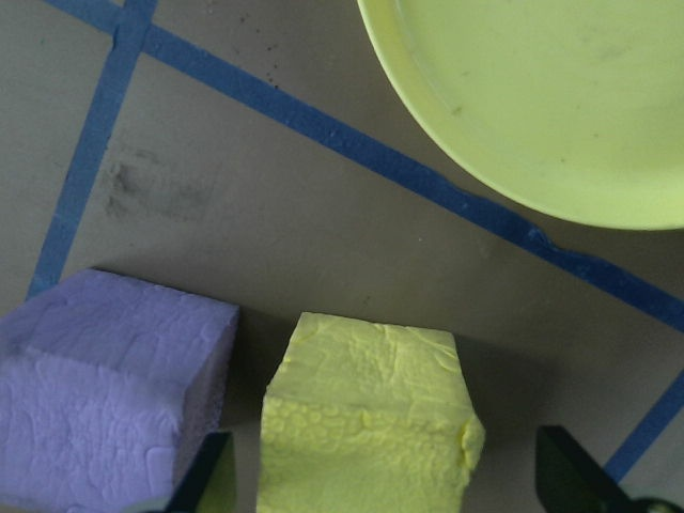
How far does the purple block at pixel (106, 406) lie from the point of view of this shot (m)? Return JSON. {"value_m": 0.139}
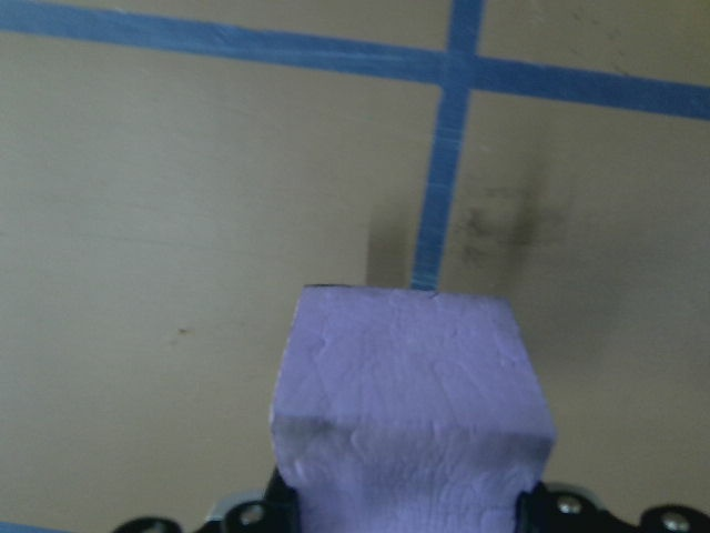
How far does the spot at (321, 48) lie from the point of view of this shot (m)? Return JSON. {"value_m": 0.163}
